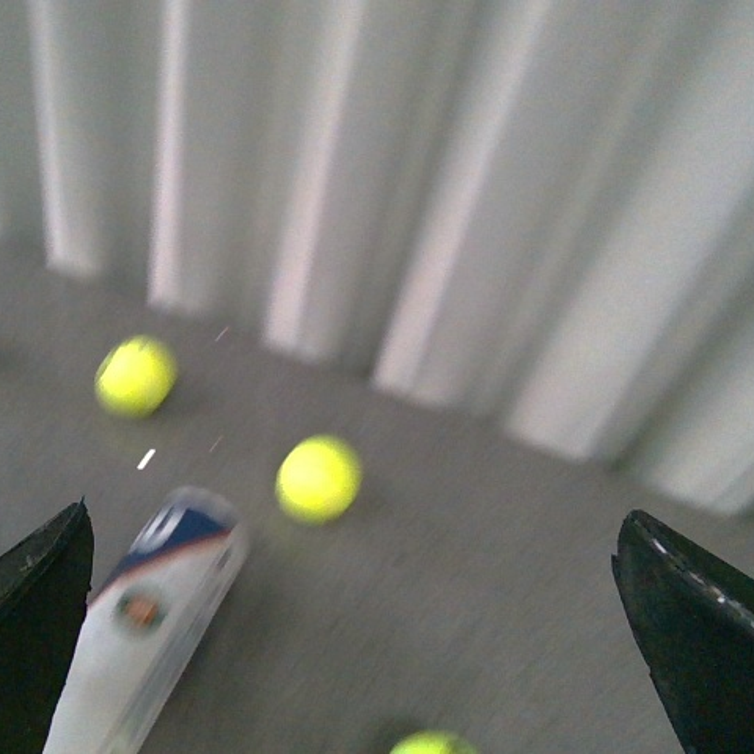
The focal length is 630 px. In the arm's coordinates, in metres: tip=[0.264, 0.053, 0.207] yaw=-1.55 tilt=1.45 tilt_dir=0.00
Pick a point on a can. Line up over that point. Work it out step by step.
Can: at (145, 630)
Going straight down, the gripper lands: below the picture
Gap right in the picture ≈ -0.056 m
Gap up in the picture ≈ 0.129 m
Picture right, in the arm's axes = (cos(yaw), sin(yaw)) = (cos(-1.55), sin(-1.55)) = (0.021, -1.000)
Picture up, in the arm's axes = (-sin(yaw), cos(yaw)) = (1.000, 0.021)
Move = gap right × picture right + gap up × picture up = -0.056 × (0.021, -1.000) + 0.129 × (1.000, 0.021) = (0.128, 0.059) m
New position = tip + move = (0.264, 0.053) + (0.128, 0.059) = (0.392, 0.112) m
Distance to move = √(0.128² + 0.059²) = 0.141 m
Lined up before moving (within 0.02 m)? 0.141 ≥ 0.02, so no
